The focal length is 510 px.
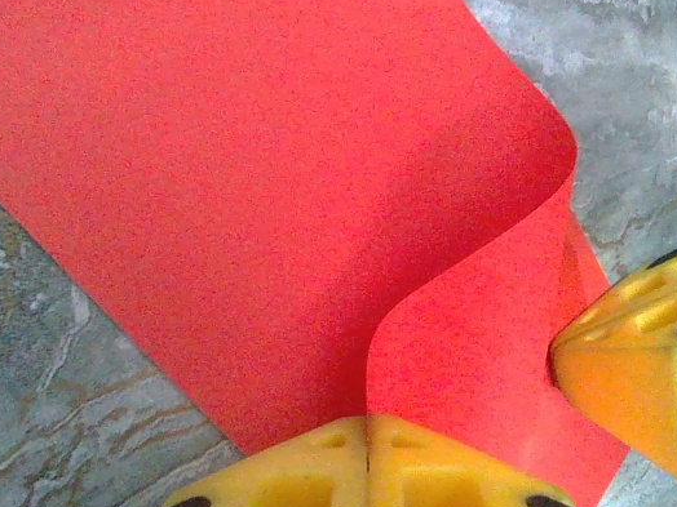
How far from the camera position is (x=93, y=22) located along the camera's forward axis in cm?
8.1

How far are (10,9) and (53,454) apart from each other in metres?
0.068

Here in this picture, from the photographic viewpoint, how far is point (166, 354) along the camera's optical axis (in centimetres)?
8.7

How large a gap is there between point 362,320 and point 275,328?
1.8cm

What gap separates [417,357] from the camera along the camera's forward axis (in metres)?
0.104

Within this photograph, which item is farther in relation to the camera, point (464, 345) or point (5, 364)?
point (464, 345)

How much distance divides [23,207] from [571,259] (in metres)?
0.122

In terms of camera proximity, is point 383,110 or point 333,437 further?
point 383,110

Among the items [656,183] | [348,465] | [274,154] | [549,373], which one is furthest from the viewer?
[656,183]

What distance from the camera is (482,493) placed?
65 millimetres

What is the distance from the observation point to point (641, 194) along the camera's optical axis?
0.145 m

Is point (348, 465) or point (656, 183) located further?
point (656, 183)

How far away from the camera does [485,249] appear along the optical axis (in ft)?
0.358

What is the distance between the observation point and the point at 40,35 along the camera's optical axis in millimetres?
78

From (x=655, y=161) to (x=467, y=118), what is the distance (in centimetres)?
7.5

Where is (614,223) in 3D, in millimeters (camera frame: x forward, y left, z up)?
(140, -78, 8)

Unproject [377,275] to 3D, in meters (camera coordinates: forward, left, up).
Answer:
(0.104, -0.008, -0.005)

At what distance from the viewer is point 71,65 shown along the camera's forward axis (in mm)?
80

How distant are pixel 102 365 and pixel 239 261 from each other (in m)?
0.028

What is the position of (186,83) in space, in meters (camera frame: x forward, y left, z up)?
(0.087, 0.026, 0.029)

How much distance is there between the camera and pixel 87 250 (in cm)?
8.1

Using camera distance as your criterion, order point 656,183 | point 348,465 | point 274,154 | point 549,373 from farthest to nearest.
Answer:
point 656,183 → point 549,373 → point 274,154 → point 348,465

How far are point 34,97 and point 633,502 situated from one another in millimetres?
183
